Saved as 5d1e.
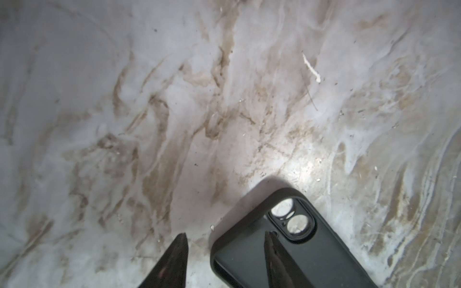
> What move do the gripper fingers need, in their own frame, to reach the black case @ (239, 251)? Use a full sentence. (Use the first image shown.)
The TCP reaches the black case @ (239, 251) after a tool-frame translation of 0.009 metres to the right, 0.021 metres down and 0.010 metres forward.
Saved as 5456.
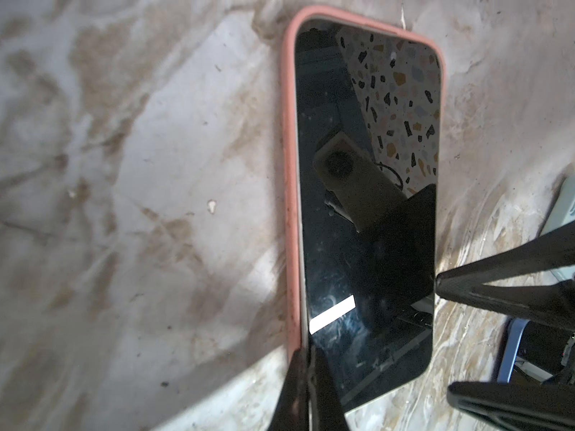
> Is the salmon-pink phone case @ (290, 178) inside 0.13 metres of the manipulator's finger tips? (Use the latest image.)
yes
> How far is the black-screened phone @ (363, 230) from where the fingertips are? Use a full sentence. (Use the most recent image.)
The Euclidean distance from the gripper fingertips to the black-screened phone @ (363, 230) is 0.055 metres.
